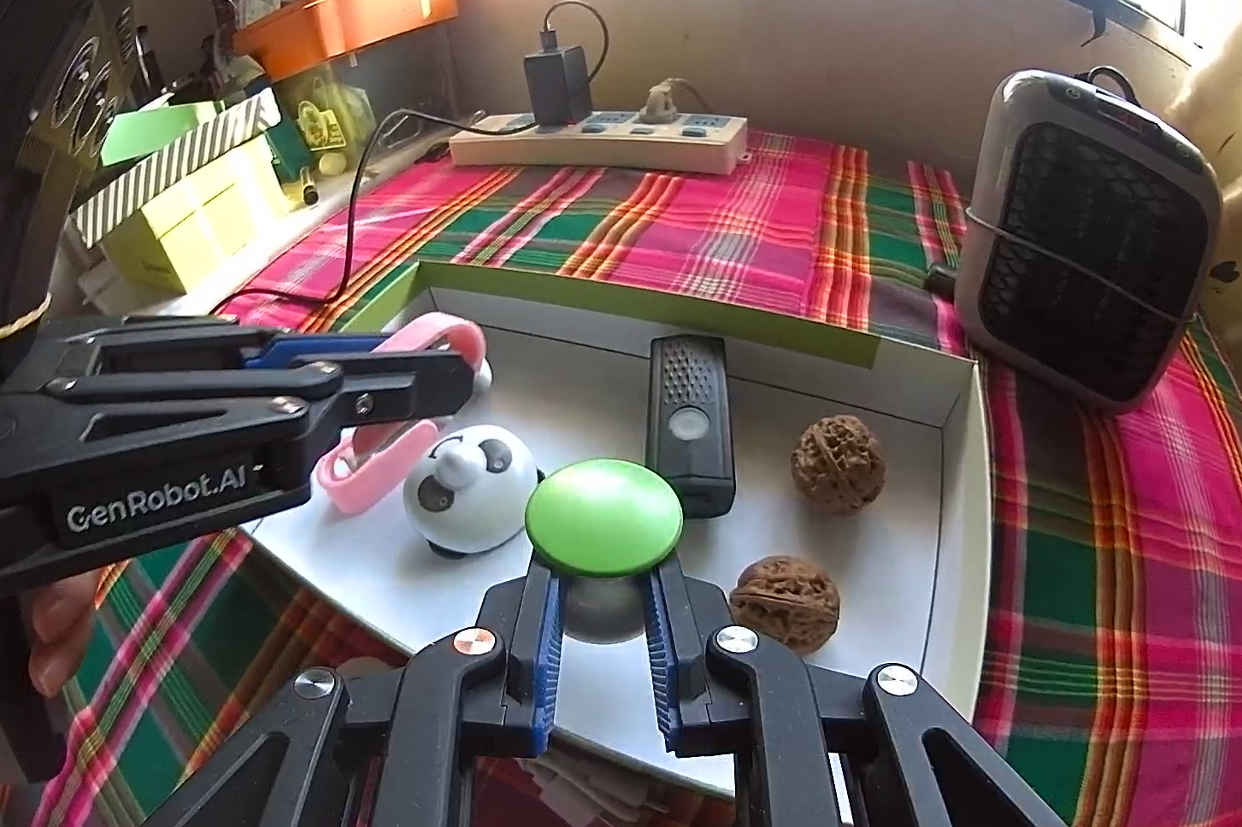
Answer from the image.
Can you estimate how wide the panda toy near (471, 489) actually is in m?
0.044 m.
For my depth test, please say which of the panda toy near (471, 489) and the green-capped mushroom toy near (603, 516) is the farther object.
The panda toy.
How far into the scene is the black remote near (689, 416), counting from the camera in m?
0.162 m.
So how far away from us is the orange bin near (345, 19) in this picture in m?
0.361 m.
